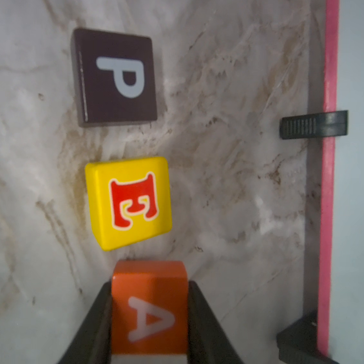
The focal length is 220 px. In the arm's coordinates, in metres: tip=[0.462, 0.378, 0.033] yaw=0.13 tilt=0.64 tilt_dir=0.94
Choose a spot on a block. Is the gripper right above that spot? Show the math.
Block: at (150, 316)
Spot straight below the gripper: (152, 294)
Offset right in the picture: about -0.005 m
Offset up in the picture: about -0.002 m
Picture right, in the arm's axes = (cos(yaw), sin(yaw)) = (cos(0.13), sin(0.13)) = (0.992, 0.130)
Picture up, in the arm's axes = (-sin(yaw), cos(yaw)) = (-0.130, 0.992)
Move = offset right * picture right + offset up * picture up = -0.005 * (0.992, 0.130) + (-0.002) * (-0.130, 0.992) = (-0.005, -0.003) m
Target = tip + move = (0.462, 0.378) + (-0.005, -0.003) = (0.457, 0.375) m
Distance to move = sqrt((-0.005)^2 + (-0.003)^2) = 0.006 m
Lined up (within 0.02 m)? 0.006 < 0.02, so yes
